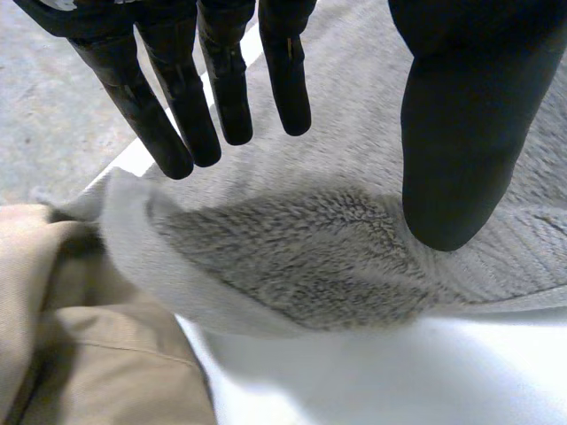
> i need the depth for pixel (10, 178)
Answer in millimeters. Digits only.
494
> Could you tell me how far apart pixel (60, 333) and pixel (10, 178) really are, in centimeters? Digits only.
45.8
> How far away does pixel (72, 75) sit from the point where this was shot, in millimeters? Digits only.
508
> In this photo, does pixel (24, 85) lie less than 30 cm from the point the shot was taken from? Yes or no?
no
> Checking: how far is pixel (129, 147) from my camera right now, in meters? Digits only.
0.564
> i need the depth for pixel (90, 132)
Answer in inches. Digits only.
21.3
